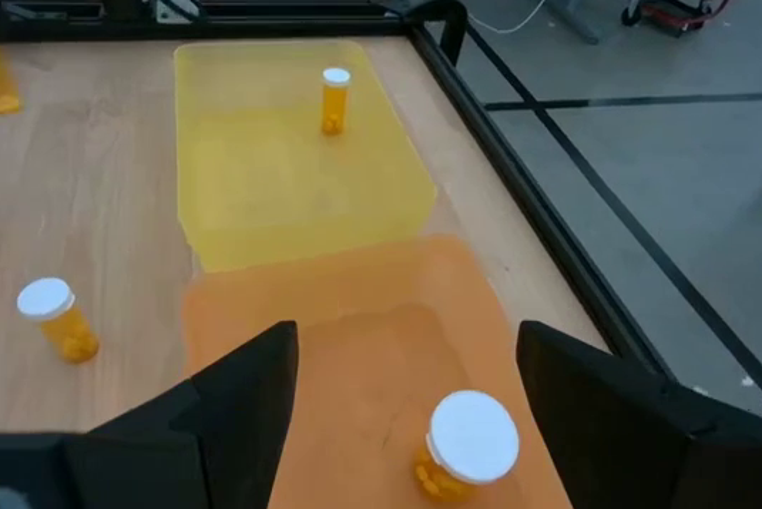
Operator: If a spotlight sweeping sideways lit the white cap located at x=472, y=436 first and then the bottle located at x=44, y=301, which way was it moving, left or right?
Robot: Left
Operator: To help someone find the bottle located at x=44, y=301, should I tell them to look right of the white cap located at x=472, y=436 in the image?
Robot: No
